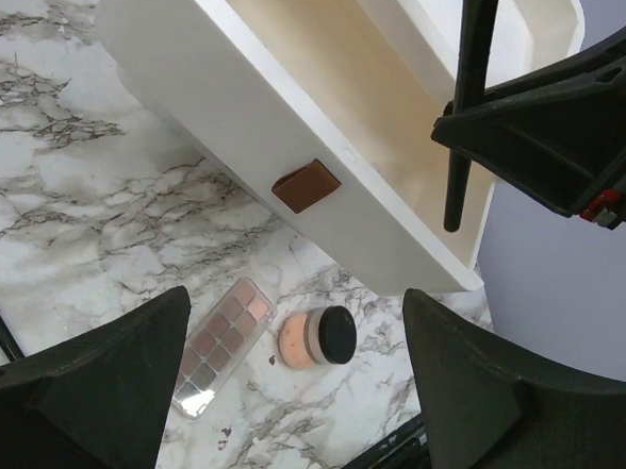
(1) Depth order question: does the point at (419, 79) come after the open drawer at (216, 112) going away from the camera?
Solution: yes
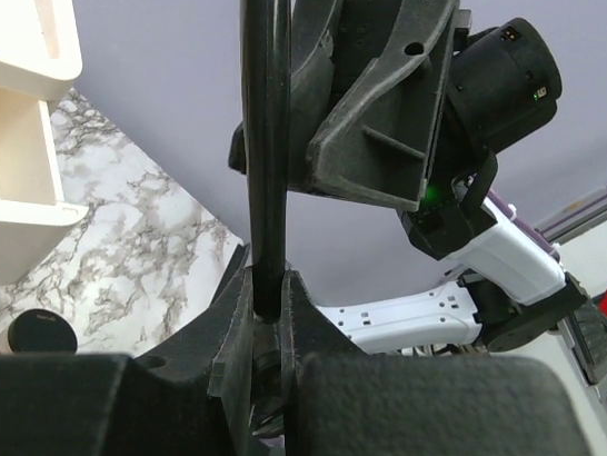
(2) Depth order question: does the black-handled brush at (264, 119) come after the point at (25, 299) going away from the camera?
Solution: no
